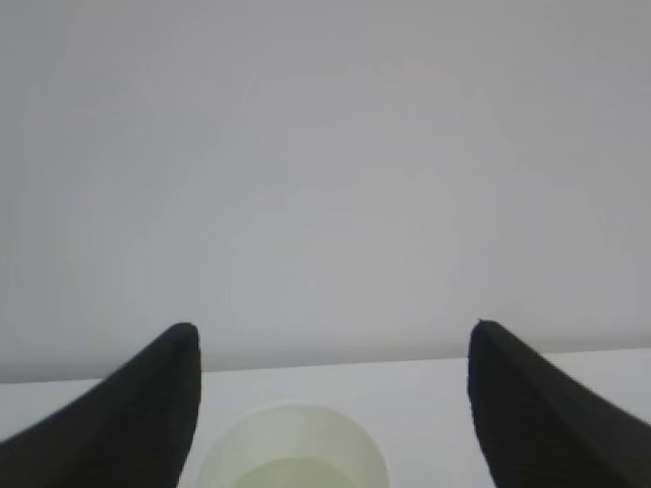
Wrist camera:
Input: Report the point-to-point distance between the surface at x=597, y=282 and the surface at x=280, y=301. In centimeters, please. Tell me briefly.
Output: 30.1 cm
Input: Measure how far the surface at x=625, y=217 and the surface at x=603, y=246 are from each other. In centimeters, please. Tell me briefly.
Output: 3.2 cm or so.
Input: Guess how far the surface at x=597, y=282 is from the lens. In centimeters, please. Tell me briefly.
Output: That's 47.9 cm.
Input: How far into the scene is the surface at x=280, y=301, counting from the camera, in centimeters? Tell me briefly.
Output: Approximately 44.2 cm.
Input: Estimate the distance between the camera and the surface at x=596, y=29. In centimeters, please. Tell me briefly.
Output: Depth: 38.0 cm.
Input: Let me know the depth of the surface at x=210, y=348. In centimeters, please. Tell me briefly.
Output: 45.1 cm, roughly.
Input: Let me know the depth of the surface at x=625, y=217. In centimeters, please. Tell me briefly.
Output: Somewhere near 45.3 cm.
